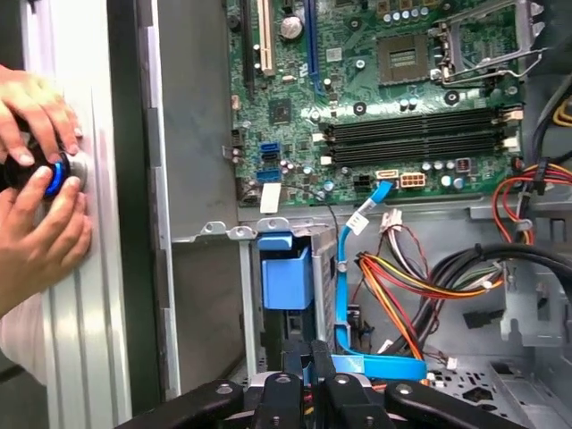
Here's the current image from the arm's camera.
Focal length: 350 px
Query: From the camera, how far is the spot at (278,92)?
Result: 13 in.
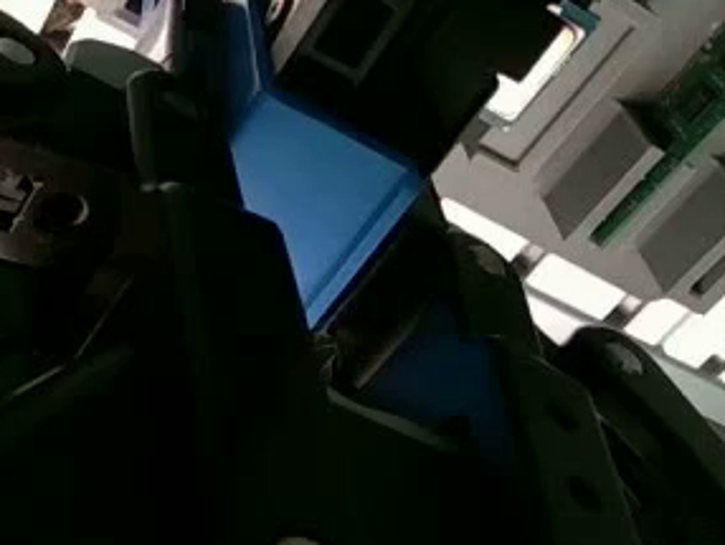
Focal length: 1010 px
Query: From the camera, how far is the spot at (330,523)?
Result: 3 in.
